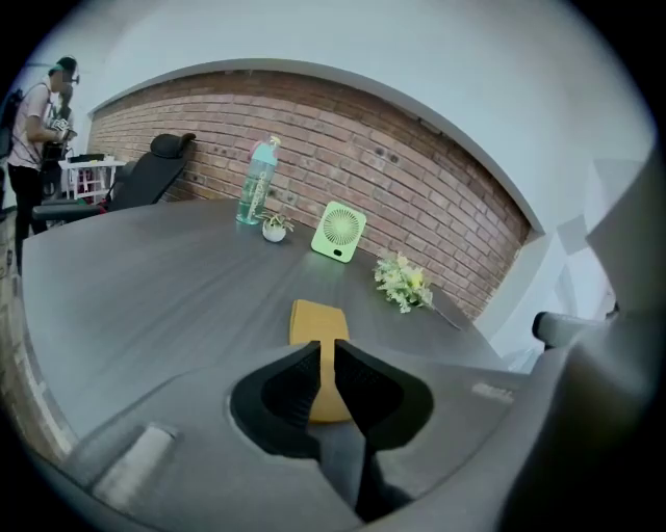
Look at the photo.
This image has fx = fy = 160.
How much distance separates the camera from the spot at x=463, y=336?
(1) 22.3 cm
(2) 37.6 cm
(2) 37.6 cm
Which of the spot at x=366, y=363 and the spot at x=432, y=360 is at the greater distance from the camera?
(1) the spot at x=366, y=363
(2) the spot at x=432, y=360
(2) the spot at x=432, y=360
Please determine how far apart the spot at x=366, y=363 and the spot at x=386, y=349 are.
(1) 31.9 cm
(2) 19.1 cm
(2) 19.1 cm
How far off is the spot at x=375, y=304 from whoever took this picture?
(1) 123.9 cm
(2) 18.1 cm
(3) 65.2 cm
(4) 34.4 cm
(4) 34.4 cm
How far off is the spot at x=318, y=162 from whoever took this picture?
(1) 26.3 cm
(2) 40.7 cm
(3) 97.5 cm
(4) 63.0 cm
(4) 63.0 cm
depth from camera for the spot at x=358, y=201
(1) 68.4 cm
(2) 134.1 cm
(1) 68.4 cm
